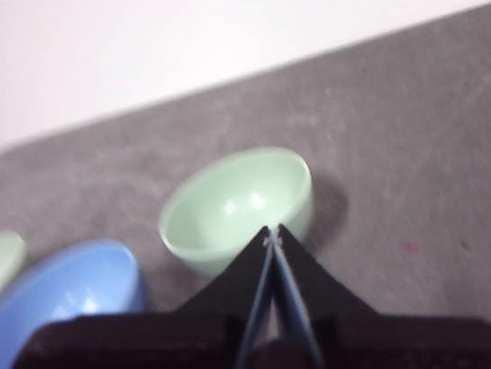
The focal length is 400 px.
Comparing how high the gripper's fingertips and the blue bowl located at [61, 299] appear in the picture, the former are higher.
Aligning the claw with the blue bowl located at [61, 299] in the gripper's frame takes 18.7 centimetres to the left and 17.3 centimetres down.
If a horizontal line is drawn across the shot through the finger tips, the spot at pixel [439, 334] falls below it.
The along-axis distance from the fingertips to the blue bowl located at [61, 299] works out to 17.3 centimetres.
